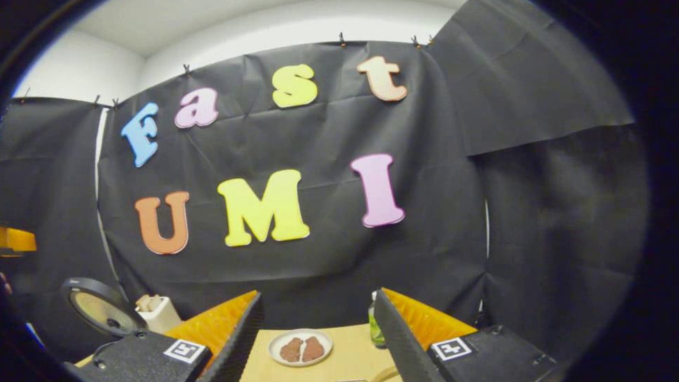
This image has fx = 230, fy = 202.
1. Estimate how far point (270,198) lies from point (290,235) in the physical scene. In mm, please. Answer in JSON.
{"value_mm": 181}
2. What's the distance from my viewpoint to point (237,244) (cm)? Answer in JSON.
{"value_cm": 80.0}
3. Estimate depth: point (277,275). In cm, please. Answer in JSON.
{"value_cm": 78.9}
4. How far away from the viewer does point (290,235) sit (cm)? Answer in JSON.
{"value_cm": 82.3}
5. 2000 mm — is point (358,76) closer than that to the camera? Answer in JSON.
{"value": true}
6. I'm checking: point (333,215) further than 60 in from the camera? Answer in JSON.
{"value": false}
